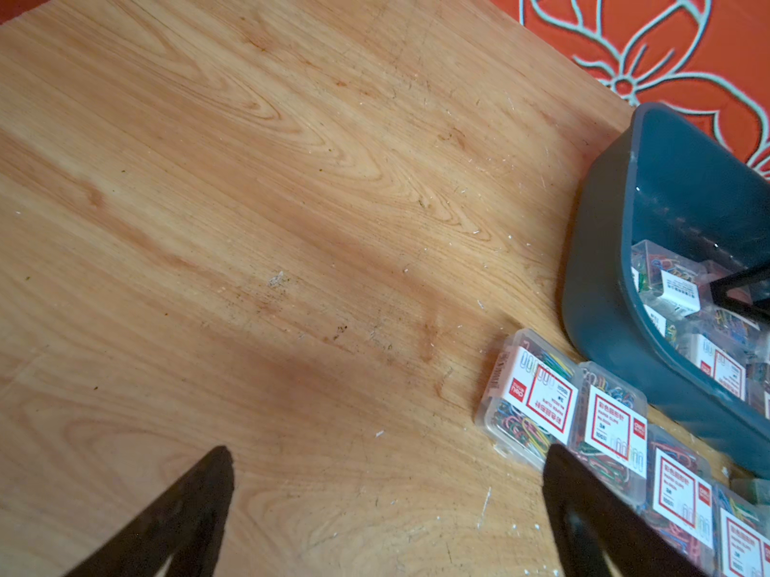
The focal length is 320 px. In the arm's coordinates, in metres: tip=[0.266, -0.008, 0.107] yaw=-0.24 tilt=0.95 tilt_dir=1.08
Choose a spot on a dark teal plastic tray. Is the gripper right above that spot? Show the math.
Dark teal plastic tray: pixel (669, 191)
Spot straight below the gripper: (330, 453)
Offset right in the picture ≈ 0.332 m
Offset up in the picture ≈ 0.226 m
Picture right, in the arm's axes = (cos(yaw), sin(yaw)) = (cos(-0.24), sin(-0.24)) = (0.971, -0.238)
Picture up, in the arm's axes = (-sin(yaw), cos(yaw)) = (0.238, 0.971)
Move = offset right * picture right + offset up * picture up = 0.332 * (0.971, -0.238) + 0.226 * (0.238, 0.971) = (0.376, 0.140) m
Target = tip + move = (0.266, -0.008) + (0.376, 0.140) = (0.642, 0.132) m
Distance to move = sqrt(0.376^2 + 0.140^2) = 0.401 m
Lined up (within 0.02 m)? 0.401 >= 0.02, so no
